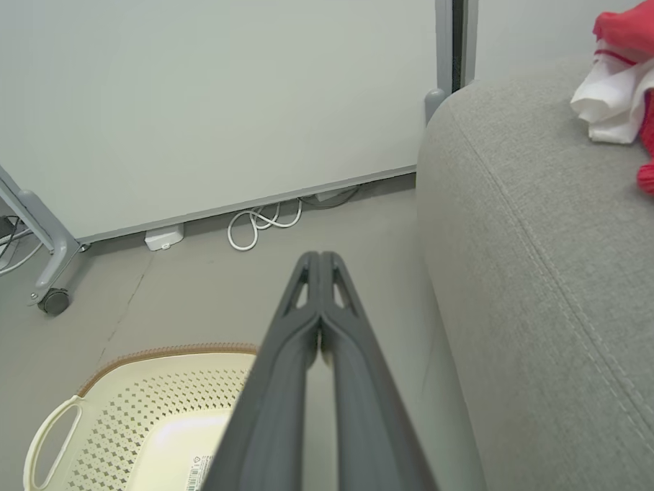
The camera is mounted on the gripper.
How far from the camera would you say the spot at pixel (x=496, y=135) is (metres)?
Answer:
About 0.326 m from the camera.
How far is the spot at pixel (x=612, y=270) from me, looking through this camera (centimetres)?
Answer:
19.5 cm.
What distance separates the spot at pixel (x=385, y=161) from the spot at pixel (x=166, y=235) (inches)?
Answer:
Just about 22.9 in.
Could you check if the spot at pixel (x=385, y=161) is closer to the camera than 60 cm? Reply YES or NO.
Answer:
NO
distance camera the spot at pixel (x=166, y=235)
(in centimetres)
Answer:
90.3 cm, roughly.
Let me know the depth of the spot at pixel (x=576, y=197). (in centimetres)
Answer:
Roughly 23.6 cm.
